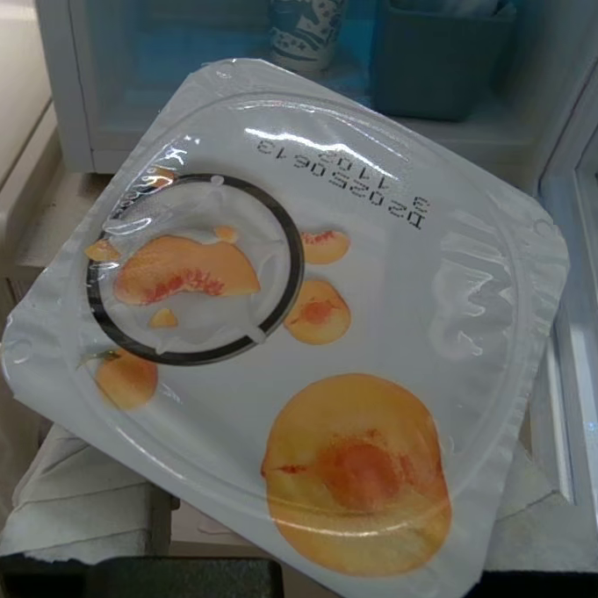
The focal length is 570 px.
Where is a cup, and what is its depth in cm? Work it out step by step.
Position in the image: (291, 33)
Edge pixels: (270, 36), (337, 36)
Size in the image = 337 − 270 = 67 px
True size ≈ 5.3 cm
Depth = focal length × true size / size in the image = 570 × 5.3 / 67 = 45.1 cm
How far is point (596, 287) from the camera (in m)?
0.277
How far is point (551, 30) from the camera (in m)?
0.375
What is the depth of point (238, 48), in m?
0.511
